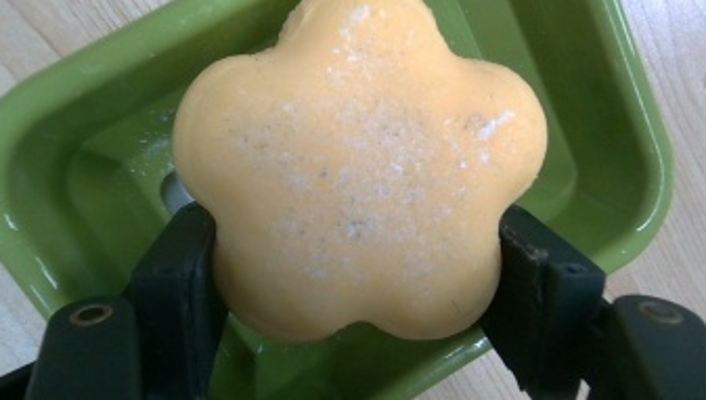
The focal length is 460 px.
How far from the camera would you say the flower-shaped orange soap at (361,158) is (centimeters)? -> 6.1 centimeters.
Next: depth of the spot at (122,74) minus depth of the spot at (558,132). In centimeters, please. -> -3.2 centimeters.
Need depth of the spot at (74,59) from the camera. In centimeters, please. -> 7.1 centimeters.
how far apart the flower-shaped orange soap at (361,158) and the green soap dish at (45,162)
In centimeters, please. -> 6.1 centimeters.
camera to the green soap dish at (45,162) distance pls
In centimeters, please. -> 8.0 centimeters.
